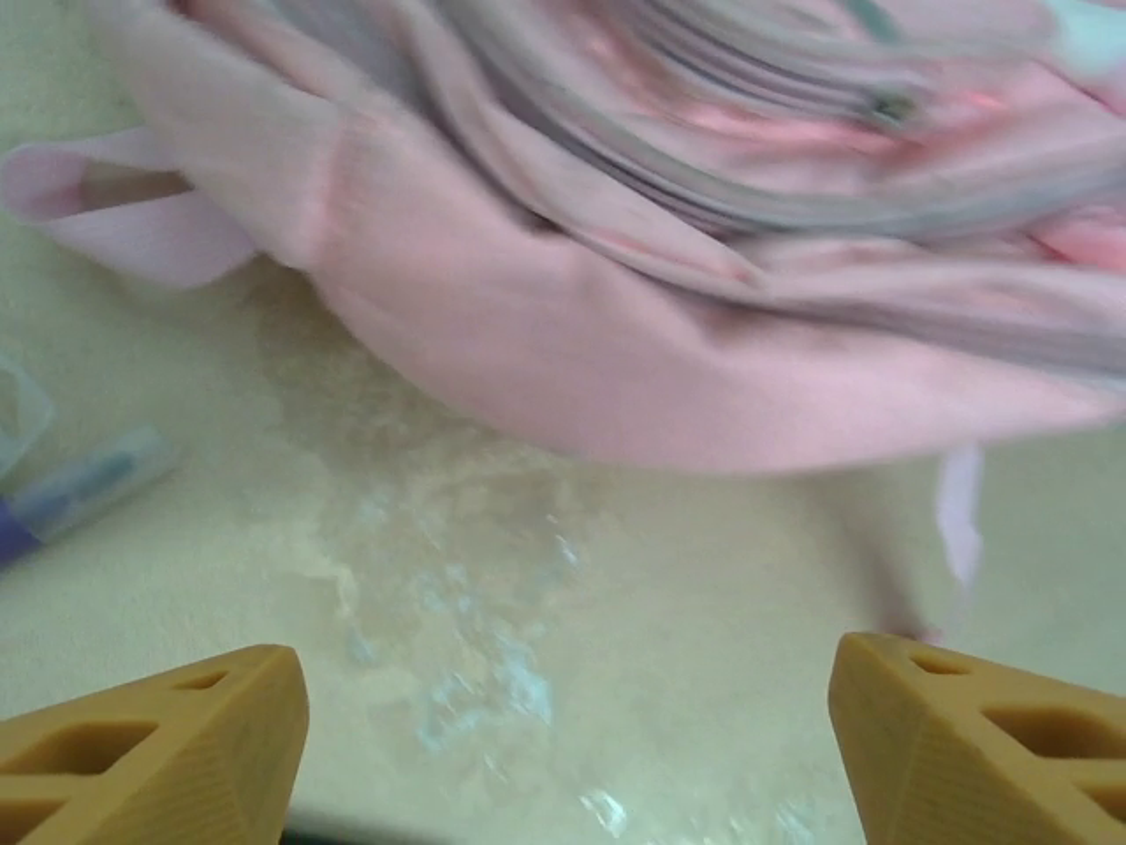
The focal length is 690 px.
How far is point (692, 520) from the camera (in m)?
0.24
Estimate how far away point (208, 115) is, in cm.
13.4
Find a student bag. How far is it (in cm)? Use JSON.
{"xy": [581, 335], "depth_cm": 14.2}
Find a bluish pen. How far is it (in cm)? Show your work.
Pixel: (80, 493)
Edges: (63, 468), (92, 518)
Size in the image = sqrt((92 - 63)^2 + (518 - 468)^2) = 58 px
Physical size ≈ 1.5 cm
Distance = focal length * physical size / size in the image = 690 * 1.5 / 58 = 17.8 cm
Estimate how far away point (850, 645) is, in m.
0.09
